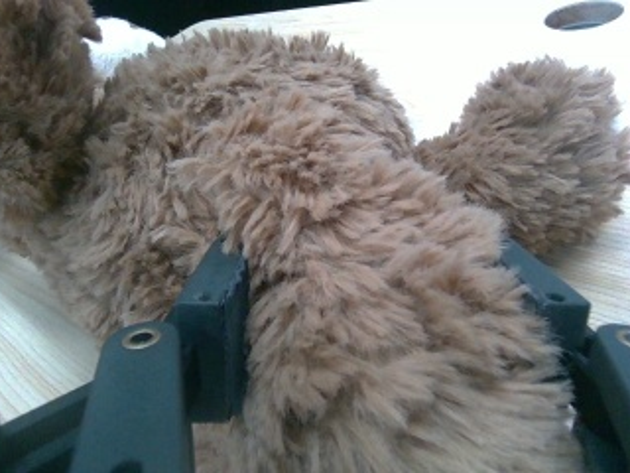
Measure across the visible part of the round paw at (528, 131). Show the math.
Physical span ≈ 6.8 cm
Edge pixels: (482, 85), (613, 216)
Span in the image = √((613 − 482)² + (216 − 85)²) = 185 px
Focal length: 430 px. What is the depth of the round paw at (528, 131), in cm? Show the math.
Depth = focal length × physical span / span in the image = 430 × 6.8 / 185 = 15.8 cm
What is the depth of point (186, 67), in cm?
13.7
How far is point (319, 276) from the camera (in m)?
0.078
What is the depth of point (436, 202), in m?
0.089
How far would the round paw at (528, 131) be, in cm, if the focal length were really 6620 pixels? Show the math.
Depth = focal length × physical span / span in the image = 6620 × 6.8 / 185 = 243.3 cm
